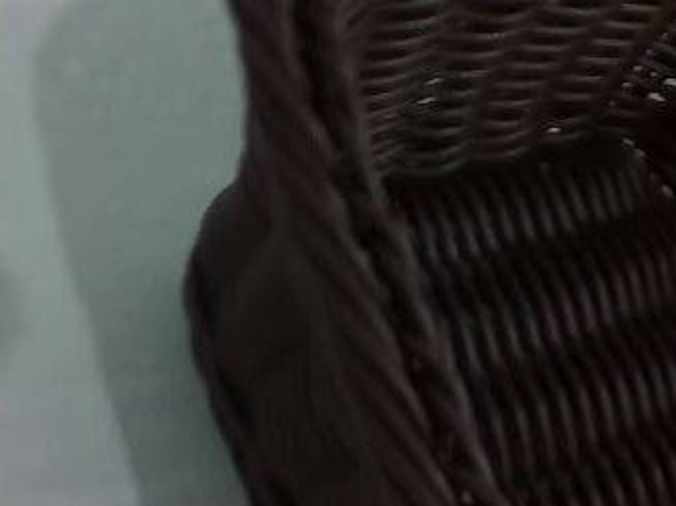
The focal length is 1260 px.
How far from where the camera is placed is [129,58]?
313 millimetres

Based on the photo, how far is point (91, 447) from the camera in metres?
0.275

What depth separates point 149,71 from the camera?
314 millimetres

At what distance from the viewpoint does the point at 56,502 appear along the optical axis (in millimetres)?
268

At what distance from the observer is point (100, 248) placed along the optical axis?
0.960 feet

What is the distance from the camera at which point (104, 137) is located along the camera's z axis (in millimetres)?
303

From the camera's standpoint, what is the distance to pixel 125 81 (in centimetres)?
31.1

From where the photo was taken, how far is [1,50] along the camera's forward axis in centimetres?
30.0

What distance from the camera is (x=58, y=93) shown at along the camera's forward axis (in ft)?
0.992
